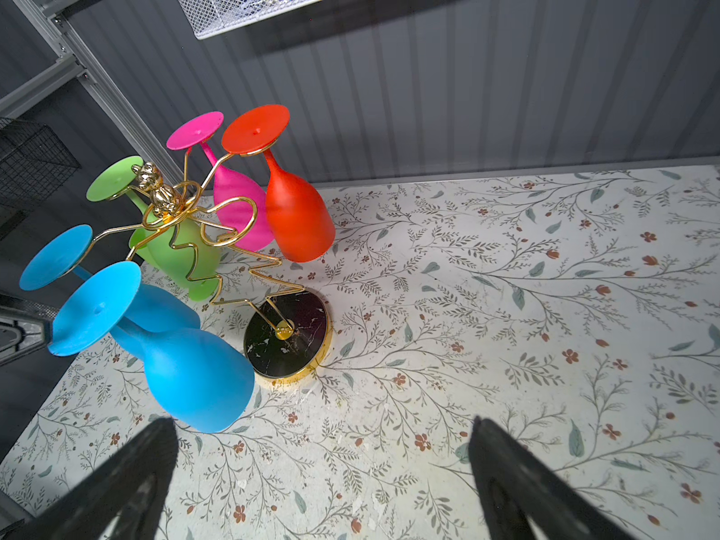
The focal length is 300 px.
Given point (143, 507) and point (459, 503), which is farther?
point (459, 503)

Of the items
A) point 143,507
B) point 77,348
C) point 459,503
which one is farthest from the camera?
point 459,503

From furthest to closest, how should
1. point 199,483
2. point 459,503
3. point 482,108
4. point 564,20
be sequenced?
point 482,108 → point 564,20 → point 199,483 → point 459,503

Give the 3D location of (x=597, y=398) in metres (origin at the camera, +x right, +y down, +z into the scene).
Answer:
(0.263, 0.135, 0.380)

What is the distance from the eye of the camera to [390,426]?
404 mm

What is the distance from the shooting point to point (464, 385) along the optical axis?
0.41 meters

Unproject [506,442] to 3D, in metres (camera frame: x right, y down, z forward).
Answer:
(0.038, 0.043, 0.088)

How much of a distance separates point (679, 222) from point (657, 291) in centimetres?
12.0

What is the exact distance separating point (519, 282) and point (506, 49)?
12.98 inches

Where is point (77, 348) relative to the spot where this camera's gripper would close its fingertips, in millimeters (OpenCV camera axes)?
(-171, -1, 82)

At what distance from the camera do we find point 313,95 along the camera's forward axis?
1.950ft

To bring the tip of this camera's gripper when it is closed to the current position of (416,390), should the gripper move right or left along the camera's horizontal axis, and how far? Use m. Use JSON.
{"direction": "right", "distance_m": 0.085}

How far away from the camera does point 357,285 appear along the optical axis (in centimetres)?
54.1

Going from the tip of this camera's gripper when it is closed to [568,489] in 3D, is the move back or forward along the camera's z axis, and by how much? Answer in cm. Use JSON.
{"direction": "back", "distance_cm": 2.0}

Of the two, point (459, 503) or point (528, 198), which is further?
point (528, 198)

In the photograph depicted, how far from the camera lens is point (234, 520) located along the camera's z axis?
37.6 centimetres

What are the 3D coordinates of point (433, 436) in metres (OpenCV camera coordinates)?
(0.086, 0.191, 0.389)

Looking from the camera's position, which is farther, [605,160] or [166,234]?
[605,160]

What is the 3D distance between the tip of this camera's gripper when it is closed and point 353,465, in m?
0.34

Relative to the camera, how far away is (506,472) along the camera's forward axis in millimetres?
86

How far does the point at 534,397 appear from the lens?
0.39 meters

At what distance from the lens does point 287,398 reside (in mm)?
451

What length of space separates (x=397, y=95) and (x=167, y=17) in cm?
45.7

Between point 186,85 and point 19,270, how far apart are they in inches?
19.92

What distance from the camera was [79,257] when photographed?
24.9 cm

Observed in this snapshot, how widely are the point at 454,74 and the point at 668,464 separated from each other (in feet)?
1.75

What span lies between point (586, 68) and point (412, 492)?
1.961 feet
